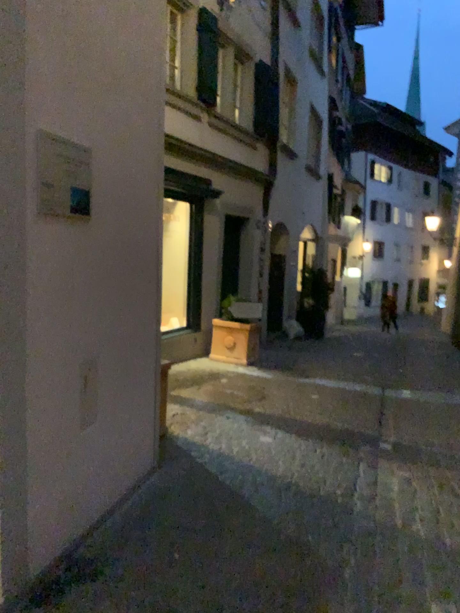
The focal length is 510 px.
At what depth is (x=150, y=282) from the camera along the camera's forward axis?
2.73m

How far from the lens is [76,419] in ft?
7.19

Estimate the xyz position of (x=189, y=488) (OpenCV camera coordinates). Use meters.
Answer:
(-0.22, 1.05, 2.87)

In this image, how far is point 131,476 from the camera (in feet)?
9.18

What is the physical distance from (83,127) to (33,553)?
169 centimetres

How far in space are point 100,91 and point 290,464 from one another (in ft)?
8.05

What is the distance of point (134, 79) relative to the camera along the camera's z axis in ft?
8.32

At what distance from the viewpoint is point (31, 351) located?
1.86 meters

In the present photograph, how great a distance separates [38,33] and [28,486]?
1.61 m

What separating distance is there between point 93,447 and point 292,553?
1.02 metres

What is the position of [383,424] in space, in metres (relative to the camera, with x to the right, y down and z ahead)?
(1.29, 1.04, 4.31)

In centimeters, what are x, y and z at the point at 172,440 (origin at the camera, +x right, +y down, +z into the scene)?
(-40, 99, 360)

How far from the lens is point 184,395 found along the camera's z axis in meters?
4.73

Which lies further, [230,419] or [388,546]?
[230,419]

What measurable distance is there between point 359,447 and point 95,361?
7.40ft

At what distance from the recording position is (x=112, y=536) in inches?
91.2

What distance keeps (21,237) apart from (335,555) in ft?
6.21

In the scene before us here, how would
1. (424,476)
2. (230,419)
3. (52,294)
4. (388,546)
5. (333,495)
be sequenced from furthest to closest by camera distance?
(230,419), (424,476), (333,495), (388,546), (52,294)

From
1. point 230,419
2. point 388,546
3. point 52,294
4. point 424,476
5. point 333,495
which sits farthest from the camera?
point 230,419

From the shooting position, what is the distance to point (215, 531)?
2434 mm

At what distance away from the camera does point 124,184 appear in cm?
255

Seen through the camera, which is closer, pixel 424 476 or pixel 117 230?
pixel 117 230

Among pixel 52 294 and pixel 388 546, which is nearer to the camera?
pixel 52 294
